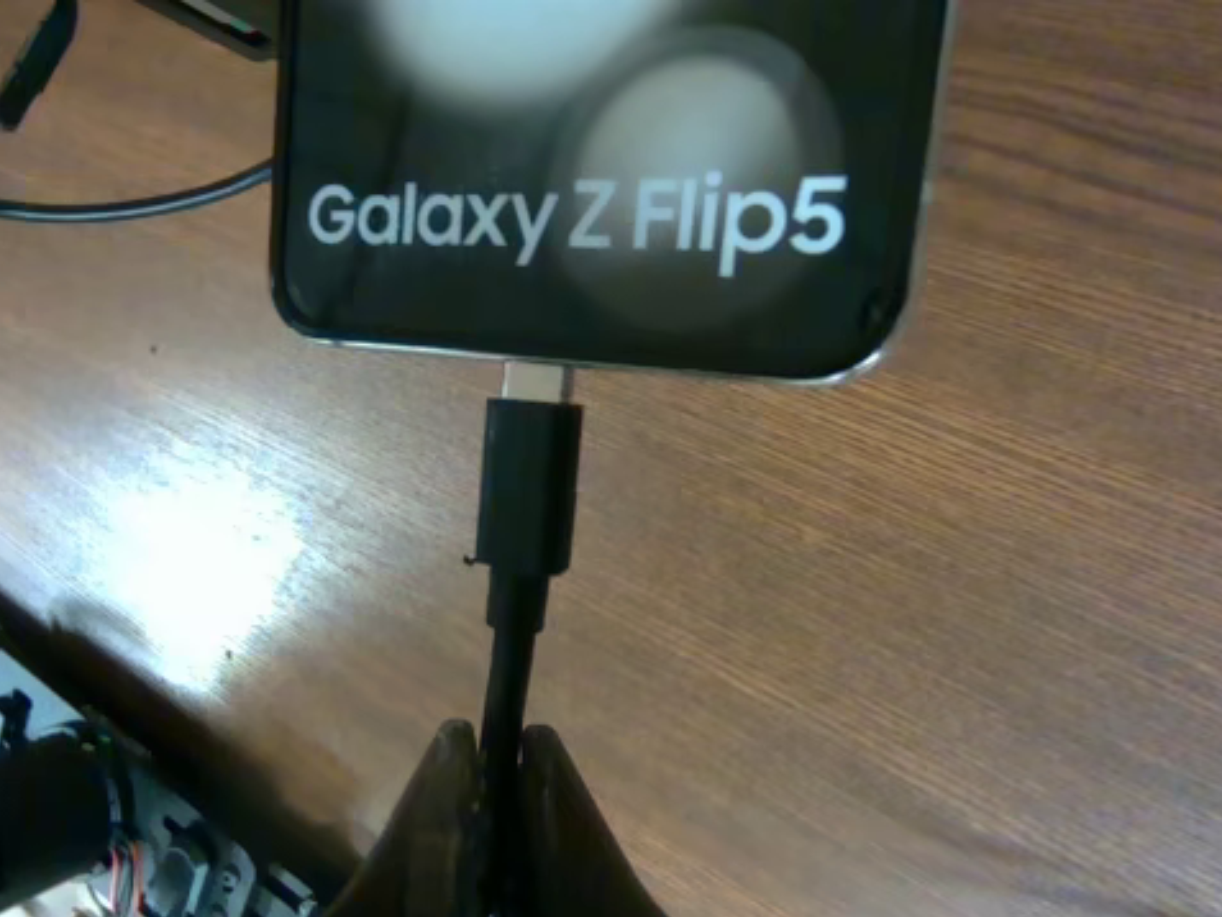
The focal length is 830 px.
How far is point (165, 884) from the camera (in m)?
0.35
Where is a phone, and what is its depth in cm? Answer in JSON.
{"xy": [605, 180], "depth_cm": 8.2}
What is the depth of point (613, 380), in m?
0.30
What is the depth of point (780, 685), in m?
0.27
